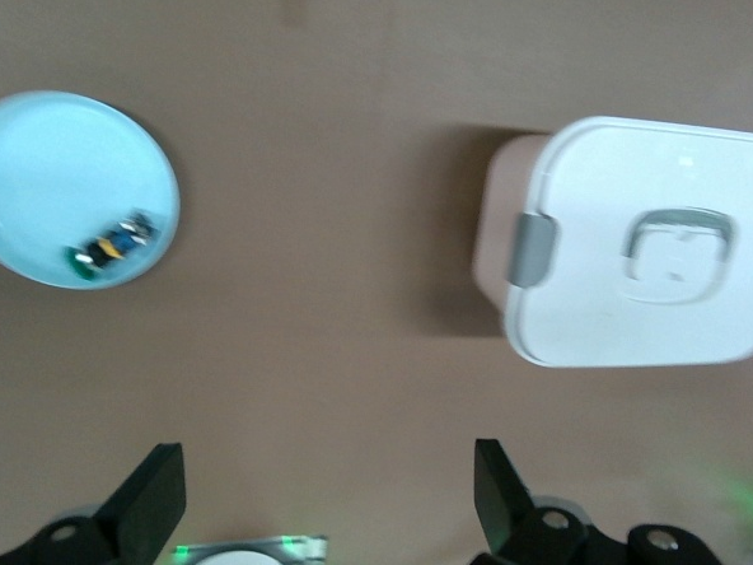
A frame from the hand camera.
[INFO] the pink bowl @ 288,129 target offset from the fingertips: Not found.
[INFO] box (x, y): 640,244
